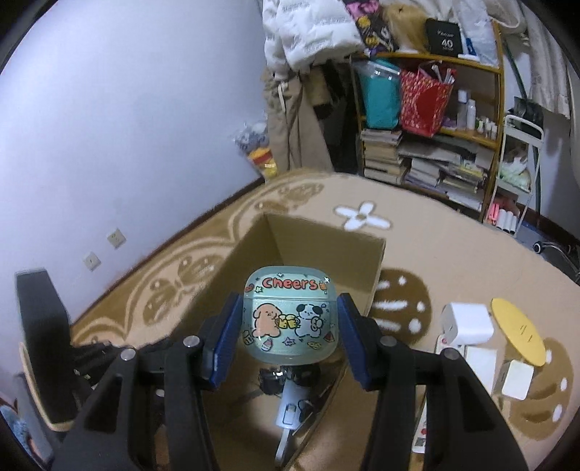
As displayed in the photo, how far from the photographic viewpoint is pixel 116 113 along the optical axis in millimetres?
679

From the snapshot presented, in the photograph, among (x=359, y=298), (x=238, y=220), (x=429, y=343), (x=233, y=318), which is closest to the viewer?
(x=233, y=318)

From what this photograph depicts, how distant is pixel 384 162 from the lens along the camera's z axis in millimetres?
968

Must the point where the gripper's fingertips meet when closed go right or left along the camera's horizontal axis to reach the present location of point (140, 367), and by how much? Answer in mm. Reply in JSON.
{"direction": "left", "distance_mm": 55}

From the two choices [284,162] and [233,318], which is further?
[284,162]

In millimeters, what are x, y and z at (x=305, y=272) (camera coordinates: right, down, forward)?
(9, 18, 124)

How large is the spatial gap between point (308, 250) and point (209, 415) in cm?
24.0

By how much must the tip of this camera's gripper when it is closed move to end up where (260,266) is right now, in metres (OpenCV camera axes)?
(-0.036, -0.004, 0.145)

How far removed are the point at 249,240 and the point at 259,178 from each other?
1195 mm

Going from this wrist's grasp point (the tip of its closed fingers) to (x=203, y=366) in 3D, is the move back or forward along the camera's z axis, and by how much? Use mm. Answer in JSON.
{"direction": "back", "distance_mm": 65}

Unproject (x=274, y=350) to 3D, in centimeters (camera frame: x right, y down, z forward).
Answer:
(-0.7, 5.5, 10.1)

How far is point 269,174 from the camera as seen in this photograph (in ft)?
3.925

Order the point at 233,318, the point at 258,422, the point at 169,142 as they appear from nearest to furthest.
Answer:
the point at 233,318 < the point at 258,422 < the point at 169,142

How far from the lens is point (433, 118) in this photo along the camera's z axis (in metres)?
0.619

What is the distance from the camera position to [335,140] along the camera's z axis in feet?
3.638

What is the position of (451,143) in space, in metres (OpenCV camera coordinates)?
(0.702, -0.418, 0.708)

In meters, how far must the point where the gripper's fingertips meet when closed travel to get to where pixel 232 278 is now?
0.118

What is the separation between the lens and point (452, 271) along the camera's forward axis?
26.2cm

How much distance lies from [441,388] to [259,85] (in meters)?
1.422

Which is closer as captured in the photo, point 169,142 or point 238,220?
point 238,220

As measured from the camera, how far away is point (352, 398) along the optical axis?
7.43 inches

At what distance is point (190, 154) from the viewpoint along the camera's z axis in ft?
3.374

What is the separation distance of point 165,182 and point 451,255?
1191 millimetres

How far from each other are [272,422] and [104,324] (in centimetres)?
40.6

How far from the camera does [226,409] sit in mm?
197

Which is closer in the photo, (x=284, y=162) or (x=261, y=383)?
(x=261, y=383)

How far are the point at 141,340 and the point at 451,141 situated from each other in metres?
1.190
